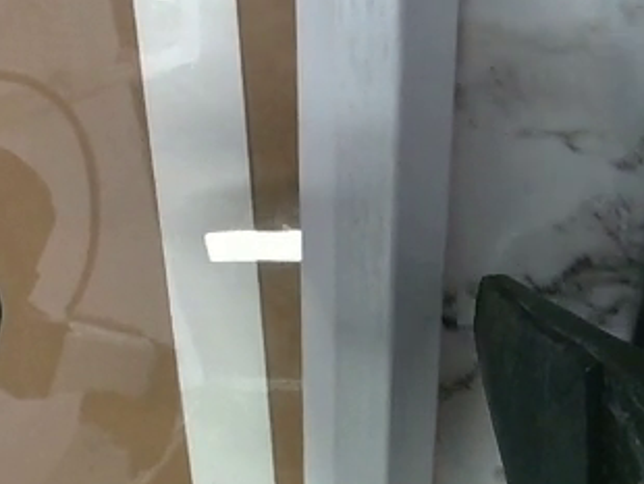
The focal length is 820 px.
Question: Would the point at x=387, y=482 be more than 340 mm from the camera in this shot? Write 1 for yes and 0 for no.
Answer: 0

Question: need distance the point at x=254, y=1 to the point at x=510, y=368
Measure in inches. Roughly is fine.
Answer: about 3 in

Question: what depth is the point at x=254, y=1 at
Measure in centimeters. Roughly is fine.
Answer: about 15 cm

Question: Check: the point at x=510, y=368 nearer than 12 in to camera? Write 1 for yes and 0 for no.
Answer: 1

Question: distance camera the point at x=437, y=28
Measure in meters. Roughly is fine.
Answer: about 0.13 m

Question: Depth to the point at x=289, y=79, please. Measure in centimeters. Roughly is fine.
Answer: about 15 cm

